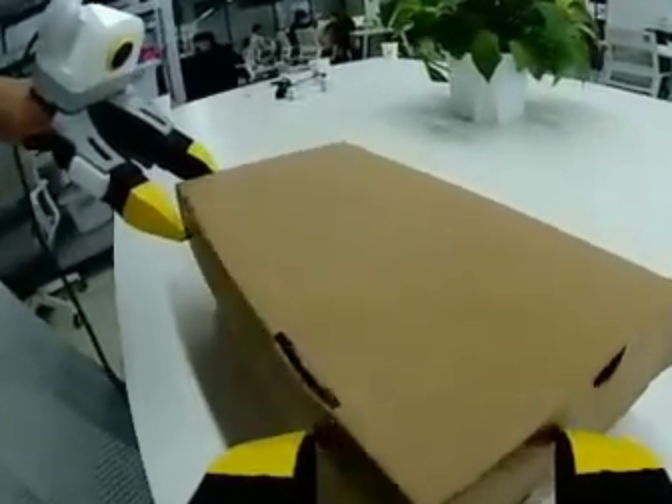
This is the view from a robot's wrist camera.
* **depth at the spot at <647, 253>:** 30.1 centimetres
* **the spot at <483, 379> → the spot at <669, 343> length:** 9.6 centimetres
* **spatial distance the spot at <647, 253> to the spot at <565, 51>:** 42.4 centimetres
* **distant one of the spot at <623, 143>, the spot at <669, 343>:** the spot at <623, 143>
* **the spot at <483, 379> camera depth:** 11.2 centimetres
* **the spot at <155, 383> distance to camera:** 28.5 centimetres
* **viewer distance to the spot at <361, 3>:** 591.2 centimetres
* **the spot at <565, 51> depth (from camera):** 55.1 centimetres
